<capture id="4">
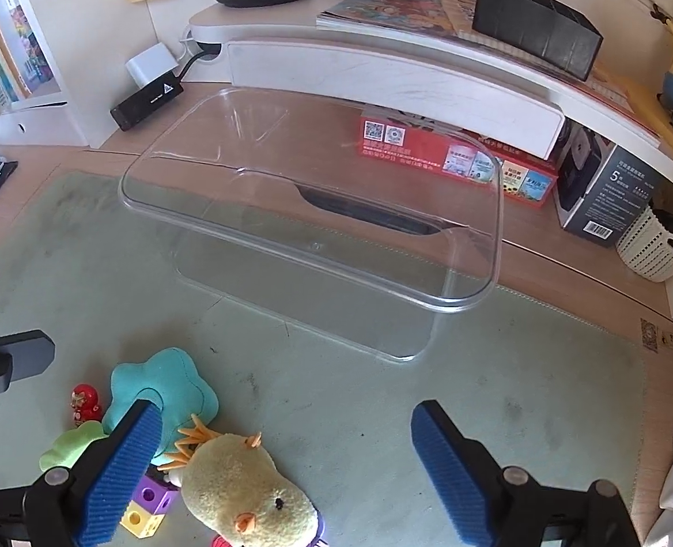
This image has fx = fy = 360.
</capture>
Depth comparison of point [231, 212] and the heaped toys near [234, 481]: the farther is point [231, 212].
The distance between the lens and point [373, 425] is 215 millimetres.
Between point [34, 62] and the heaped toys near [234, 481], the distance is 568 millimetres.
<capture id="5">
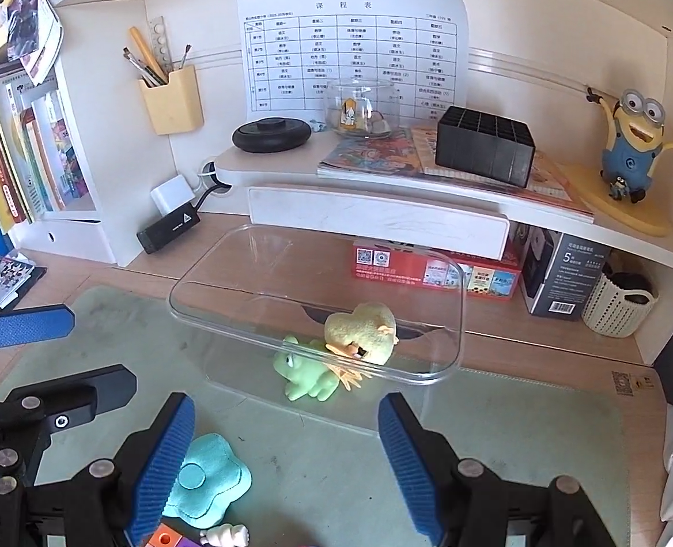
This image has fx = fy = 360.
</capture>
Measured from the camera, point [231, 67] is 426 millimetres away.
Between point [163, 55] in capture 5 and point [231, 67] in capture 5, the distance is 117 millimetres.
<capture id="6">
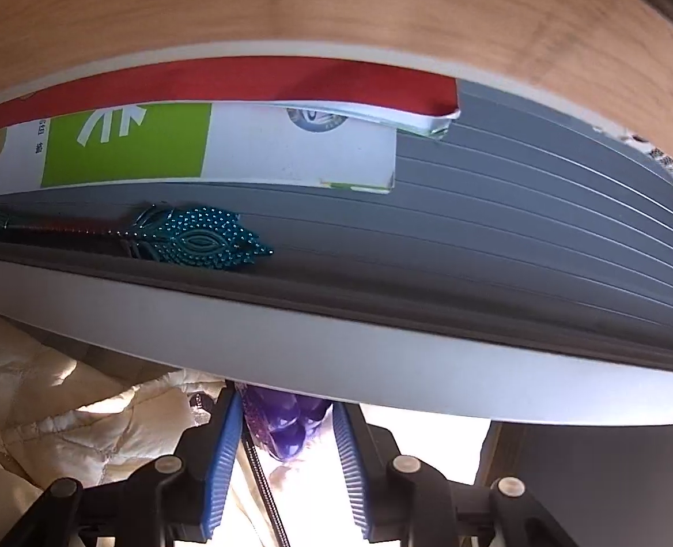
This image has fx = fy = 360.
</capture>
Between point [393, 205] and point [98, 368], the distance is 117 millimetres.
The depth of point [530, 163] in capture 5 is 263 millimetres.
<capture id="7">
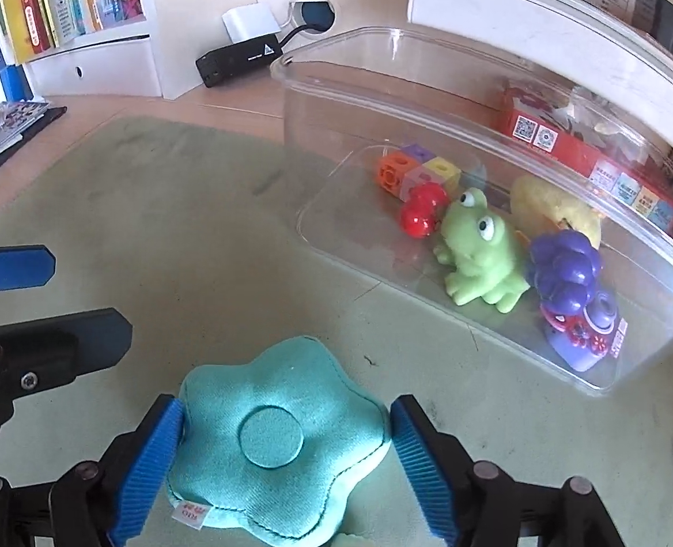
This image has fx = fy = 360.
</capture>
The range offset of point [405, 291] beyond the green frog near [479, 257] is 25 millimetres.
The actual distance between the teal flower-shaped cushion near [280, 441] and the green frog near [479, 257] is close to 116 millimetres.
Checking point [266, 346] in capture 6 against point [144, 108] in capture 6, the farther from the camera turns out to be point [144, 108] in capture 6.
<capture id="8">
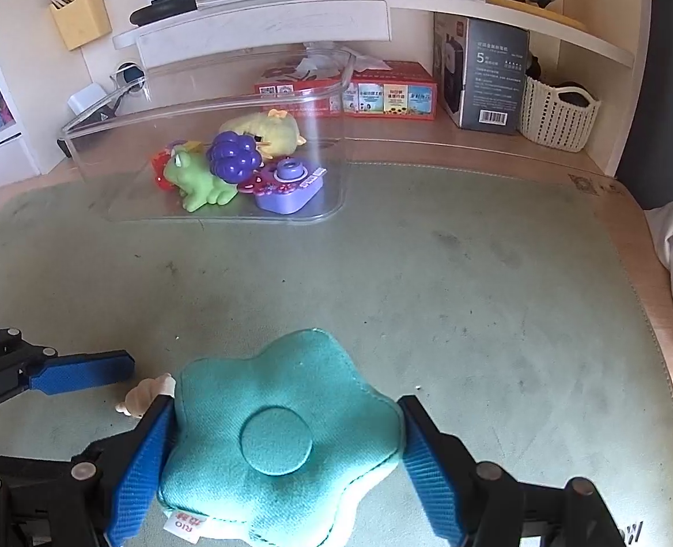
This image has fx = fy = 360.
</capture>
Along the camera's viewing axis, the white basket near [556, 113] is 319 millimetres out.
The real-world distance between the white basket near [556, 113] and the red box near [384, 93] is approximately 206 millimetres.
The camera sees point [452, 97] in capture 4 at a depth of 201 millimetres.
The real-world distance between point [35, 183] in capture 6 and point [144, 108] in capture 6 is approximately 61 millimetres.
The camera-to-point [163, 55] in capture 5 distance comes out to 416 millimetres.
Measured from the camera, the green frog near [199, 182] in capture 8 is 256 millimetres away.
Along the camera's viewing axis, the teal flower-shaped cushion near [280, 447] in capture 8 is 92 millimetres out.
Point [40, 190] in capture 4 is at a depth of 334 millimetres.
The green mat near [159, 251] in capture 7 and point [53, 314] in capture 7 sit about 74 millimetres from each other.
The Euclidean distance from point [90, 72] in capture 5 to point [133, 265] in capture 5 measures 298 millimetres.
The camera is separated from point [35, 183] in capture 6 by 101 millimetres.
